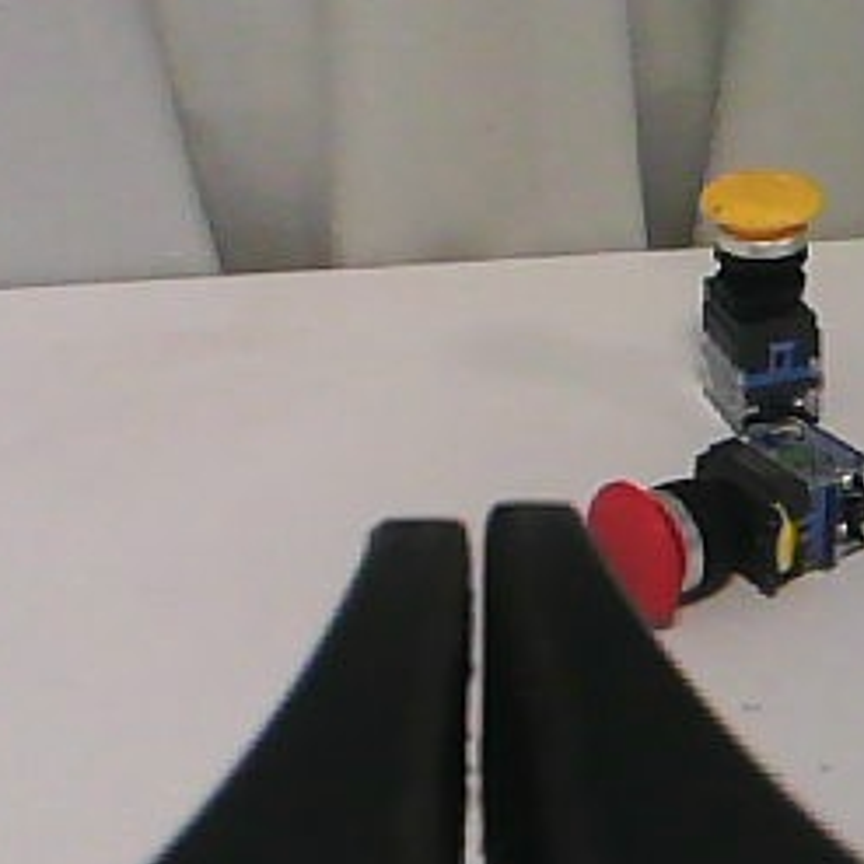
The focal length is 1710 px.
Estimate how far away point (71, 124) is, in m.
0.660
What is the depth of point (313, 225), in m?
0.700
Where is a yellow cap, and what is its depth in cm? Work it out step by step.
Location: (750, 204)
Opposite edges: (704, 206), (823, 206)
Span in pixels = 823 - 704 = 119 px
Real span: about 3.7 cm
Distance = focal length * real span / span in pixels = 1710 * 3.7 / 119 = 53.2 cm
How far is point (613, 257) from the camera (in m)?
0.686
